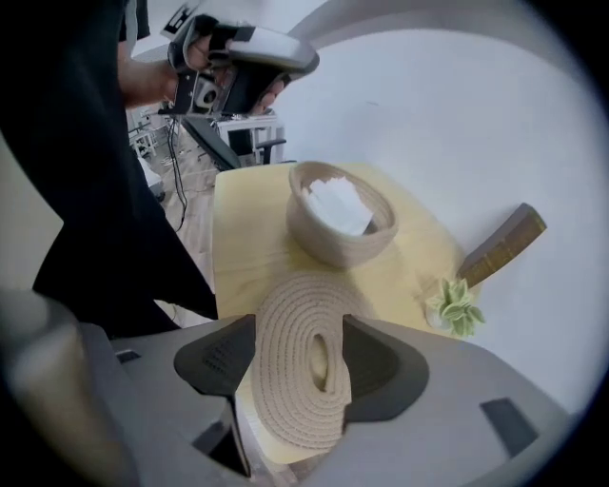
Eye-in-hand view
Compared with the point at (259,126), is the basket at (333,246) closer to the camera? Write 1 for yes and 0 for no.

1

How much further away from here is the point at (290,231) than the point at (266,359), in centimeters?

11.3

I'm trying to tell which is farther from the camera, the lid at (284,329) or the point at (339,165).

point at (339,165)

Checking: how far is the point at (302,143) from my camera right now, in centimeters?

103.8

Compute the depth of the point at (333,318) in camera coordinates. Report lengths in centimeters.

17.9

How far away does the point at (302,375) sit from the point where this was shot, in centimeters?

13.5

